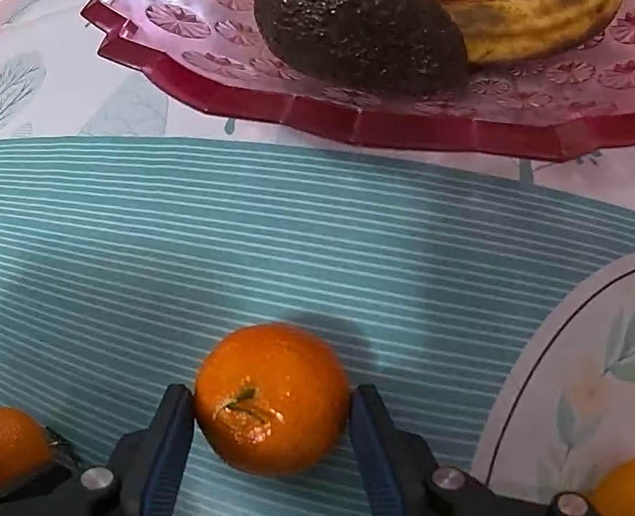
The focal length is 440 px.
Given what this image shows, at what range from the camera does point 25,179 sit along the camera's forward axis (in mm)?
193

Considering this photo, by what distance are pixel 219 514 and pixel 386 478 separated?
77 millimetres

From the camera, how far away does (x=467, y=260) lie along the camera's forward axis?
15.0 cm

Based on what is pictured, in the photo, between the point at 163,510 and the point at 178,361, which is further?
the point at 178,361

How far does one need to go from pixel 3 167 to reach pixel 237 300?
0.174 m

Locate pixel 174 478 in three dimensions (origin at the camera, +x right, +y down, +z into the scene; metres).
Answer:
(-0.032, 0.051, 0.086)

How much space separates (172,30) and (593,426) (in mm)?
214

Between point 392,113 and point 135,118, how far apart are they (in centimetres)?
15.5

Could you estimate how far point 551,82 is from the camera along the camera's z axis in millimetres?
149

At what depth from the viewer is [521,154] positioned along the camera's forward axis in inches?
3.39

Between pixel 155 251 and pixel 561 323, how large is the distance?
157mm

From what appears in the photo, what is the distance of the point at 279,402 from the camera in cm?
10.5

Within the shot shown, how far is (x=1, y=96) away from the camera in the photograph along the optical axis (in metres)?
0.230

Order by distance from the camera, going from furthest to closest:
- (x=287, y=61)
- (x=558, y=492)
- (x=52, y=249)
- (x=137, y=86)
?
(x=137, y=86), (x=52, y=249), (x=287, y=61), (x=558, y=492)

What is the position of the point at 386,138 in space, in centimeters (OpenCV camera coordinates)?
(1.5, -2.5, 8.9)

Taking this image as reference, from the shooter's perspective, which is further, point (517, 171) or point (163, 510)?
point (517, 171)

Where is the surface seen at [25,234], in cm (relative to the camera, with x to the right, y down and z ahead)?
(-14.3, -1.3, 17.8)

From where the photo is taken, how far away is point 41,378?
0.493 ft

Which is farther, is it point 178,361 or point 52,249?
point 52,249

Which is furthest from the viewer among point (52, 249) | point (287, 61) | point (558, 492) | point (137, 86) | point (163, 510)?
point (137, 86)

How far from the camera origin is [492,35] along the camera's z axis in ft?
0.489

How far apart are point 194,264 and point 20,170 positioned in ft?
0.436

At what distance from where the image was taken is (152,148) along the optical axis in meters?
0.186
